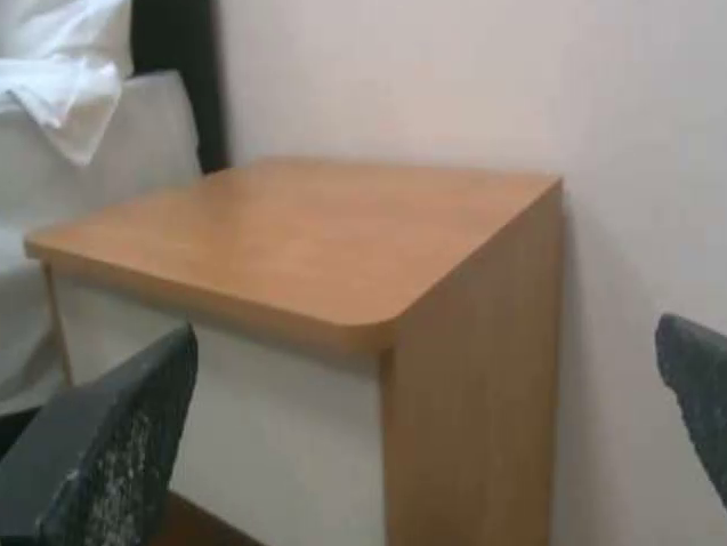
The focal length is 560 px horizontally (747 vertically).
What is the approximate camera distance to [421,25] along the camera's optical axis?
2.033 ft

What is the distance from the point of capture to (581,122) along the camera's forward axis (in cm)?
54.7

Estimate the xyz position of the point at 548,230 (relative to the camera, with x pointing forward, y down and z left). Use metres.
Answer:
(0.529, -0.031, -0.177)

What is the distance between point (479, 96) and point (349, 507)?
0.37 metres

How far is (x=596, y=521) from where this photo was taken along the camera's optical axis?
62.5cm

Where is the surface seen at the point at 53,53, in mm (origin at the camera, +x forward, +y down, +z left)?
(626, -180, 340)

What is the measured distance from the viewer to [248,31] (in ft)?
2.48

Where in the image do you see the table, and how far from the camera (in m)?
[309, 234], 0.456 m

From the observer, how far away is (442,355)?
0.36 meters

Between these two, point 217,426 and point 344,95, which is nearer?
point 217,426

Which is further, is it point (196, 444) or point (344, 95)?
point (344, 95)

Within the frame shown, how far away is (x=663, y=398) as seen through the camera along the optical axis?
55.5cm

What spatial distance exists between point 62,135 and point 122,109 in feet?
0.29

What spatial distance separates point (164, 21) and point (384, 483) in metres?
0.62

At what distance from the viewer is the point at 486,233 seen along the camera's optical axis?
1.387ft

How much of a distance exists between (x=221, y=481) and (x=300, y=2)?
1.498ft

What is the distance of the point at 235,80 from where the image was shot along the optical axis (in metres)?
0.79

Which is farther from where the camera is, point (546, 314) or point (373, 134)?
point (373, 134)
